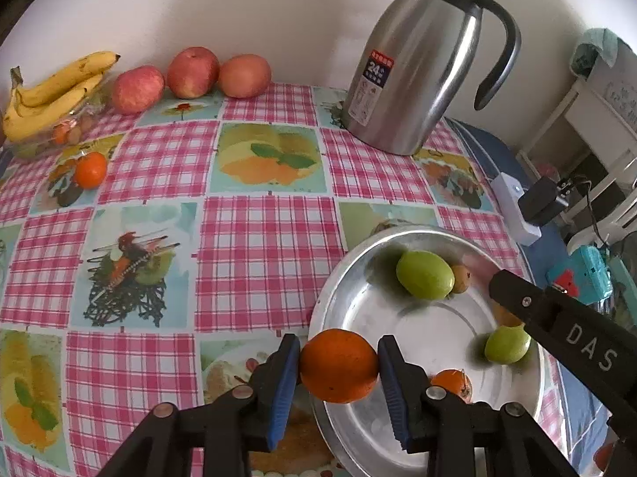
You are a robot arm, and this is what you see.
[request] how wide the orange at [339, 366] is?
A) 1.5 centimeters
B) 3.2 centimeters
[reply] B) 3.2 centimeters
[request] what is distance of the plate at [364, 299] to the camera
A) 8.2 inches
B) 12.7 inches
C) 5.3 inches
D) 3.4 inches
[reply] A) 8.2 inches
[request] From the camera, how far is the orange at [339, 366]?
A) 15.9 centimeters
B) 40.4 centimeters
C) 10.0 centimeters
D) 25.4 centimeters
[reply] C) 10.0 centimeters
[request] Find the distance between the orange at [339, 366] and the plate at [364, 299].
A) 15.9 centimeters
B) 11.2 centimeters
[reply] B) 11.2 centimeters
